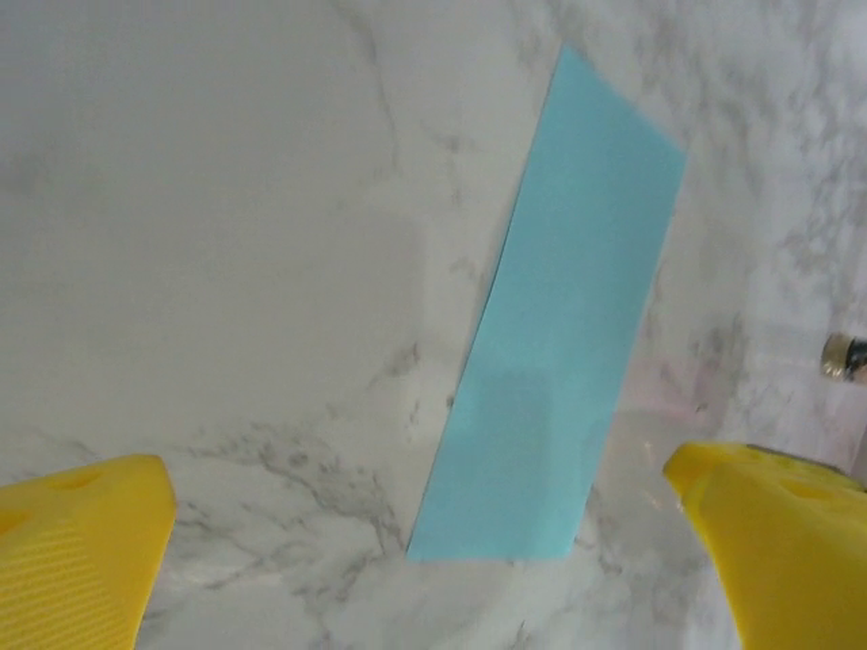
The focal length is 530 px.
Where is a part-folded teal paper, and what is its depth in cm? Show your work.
Pixel: (516, 463)
Endpoints: (487, 556), (627, 103)
Span in pixels = √((627 − 487)² + (556 − 103)²) = 474 px
Physical span ≈ 19.7 cm
Distance = focal length × physical span / span in pixels = 530 × 19.7 / 474 = 22.0 cm
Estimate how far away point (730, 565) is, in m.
0.086
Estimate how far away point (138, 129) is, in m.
0.116
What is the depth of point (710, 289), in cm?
29.5
